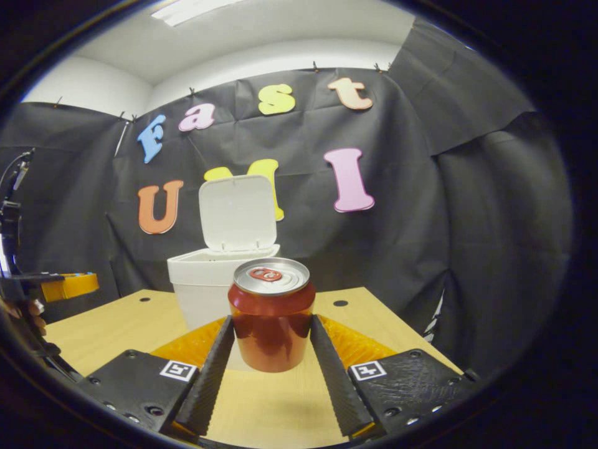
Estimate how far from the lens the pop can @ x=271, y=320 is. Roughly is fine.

~102 millimetres

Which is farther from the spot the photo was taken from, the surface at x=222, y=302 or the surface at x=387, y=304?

The surface at x=387, y=304

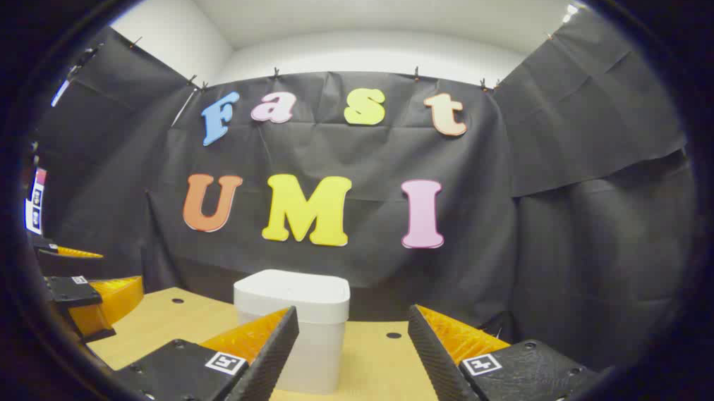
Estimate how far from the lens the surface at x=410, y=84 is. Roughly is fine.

~1079 millimetres

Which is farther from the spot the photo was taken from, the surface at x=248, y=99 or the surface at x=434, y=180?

The surface at x=248, y=99

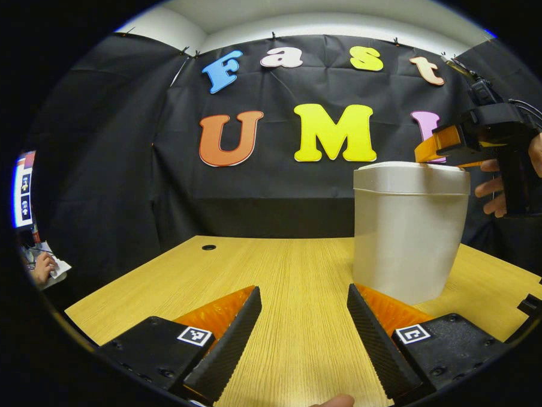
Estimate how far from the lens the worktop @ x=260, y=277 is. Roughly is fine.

~441 millimetres

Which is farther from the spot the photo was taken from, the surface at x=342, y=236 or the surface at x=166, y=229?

The surface at x=166, y=229

